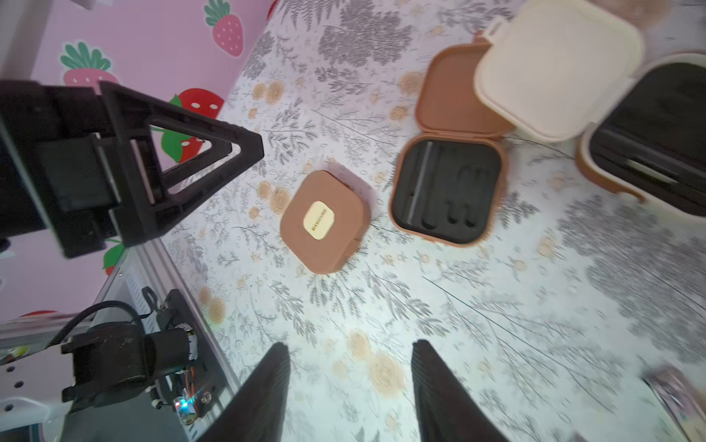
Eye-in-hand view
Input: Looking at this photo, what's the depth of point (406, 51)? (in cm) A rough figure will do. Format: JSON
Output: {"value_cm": 33}
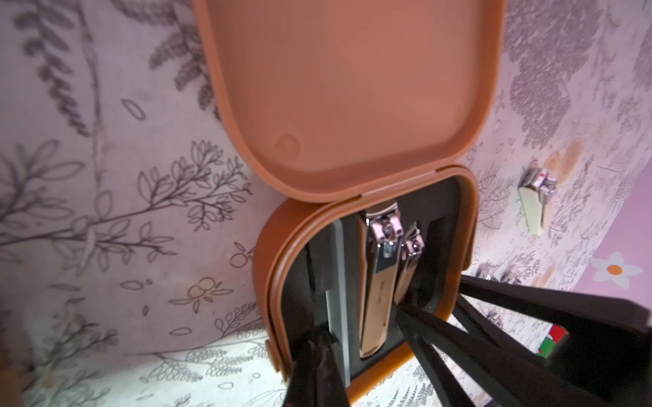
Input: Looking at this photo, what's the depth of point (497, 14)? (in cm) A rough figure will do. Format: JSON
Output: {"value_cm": 8}
